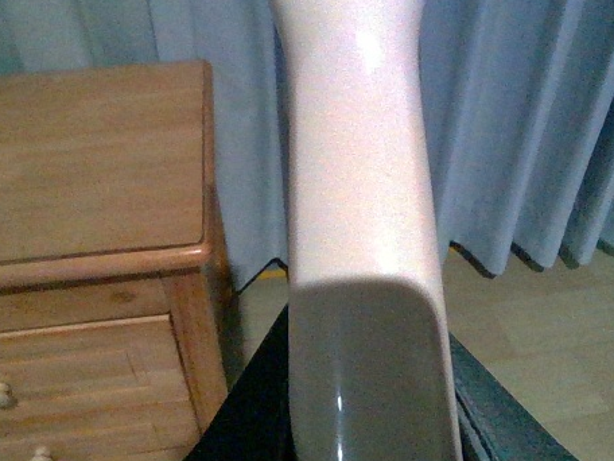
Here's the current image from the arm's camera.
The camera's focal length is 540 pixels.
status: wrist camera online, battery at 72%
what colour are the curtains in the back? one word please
blue
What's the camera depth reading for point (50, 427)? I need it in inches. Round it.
25
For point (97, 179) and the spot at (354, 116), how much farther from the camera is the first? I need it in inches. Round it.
19
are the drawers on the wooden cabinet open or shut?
the drawers that are in view look shut.
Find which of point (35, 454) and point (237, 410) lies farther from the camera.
point (35, 454)
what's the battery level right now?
the battery is at 72%.
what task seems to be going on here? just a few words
can't tell from this view
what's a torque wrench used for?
it's used to tighten a bolt or nut to a specific torque.
